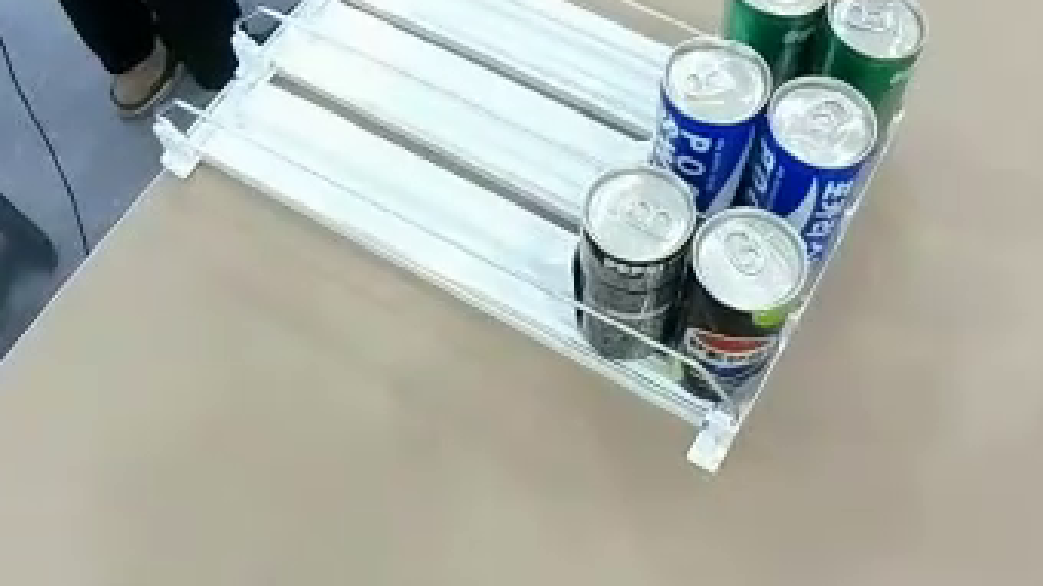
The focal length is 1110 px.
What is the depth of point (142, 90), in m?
1.75
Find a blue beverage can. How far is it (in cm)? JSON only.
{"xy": [719, 78], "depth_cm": 49.8}
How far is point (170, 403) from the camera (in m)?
0.60
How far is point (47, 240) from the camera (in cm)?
166.6
